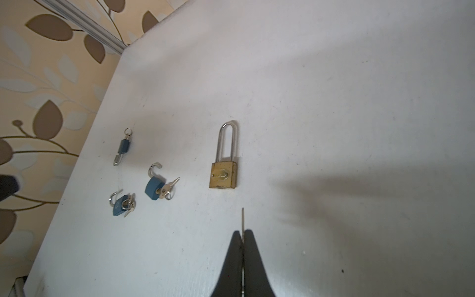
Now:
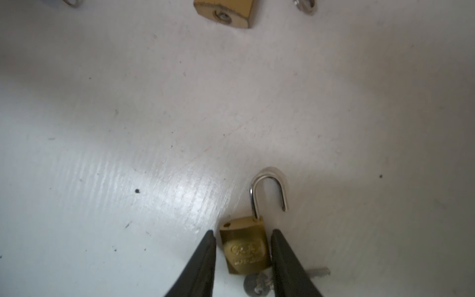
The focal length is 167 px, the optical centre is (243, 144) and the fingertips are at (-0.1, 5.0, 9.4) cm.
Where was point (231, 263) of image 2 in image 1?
out of view
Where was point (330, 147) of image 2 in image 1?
[297, 250]
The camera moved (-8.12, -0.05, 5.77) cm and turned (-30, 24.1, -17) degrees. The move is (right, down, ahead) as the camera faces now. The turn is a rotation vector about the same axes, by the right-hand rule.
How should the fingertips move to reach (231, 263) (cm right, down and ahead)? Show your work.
In image 1: out of view, so can't triangulate
Depth ≈ 8.7 cm
Right of the camera ≈ -0.6 cm
Down from the camera ≈ 5.9 cm
Offset = (right, down, depth) − fingertips = (-0.6, 5.9, 8.7) − (-0.1, 5.0, 9.4) = (-0.5, 0.9, -0.7) cm
Between the fingers? yes
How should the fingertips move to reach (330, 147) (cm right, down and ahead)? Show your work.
In image 1: (297, 250)
Lens distortion: small
Without the rotation = (297, 250) rotated by (30, -24.1, 17) degrees = (206, 150)
Shift in x = 206 − 330 = -124 px
Pixels from centre = 206 − 243 = -37 px
Depth = (focal length × move right − pixels from centre × move ahead) ÷ shift = (167 × (-8.12) − (-37) × 5.77) ÷ (-124) = (-1356.04 − (-213.49)) ÷ (-124) = -1142.55 ÷ (-124) = 9.2 cm
Right of the camera = (x − centre x) × depth ÷ focal length = (330 − 243) × 9.2 ÷ 167 = 4.8 cm
Down from the camera = (y − centre y) × depth ÷ focal length = (147 − 144) × 9.2 ÷ 167 = 0.2 cm
Offset = (right, down, depth) − fingertips = (4.8, 0.2, 9.2) − (-0.1, 5.0, 9.4) = (4.9, -4.8, -0.2) cm
Between the fingers? no
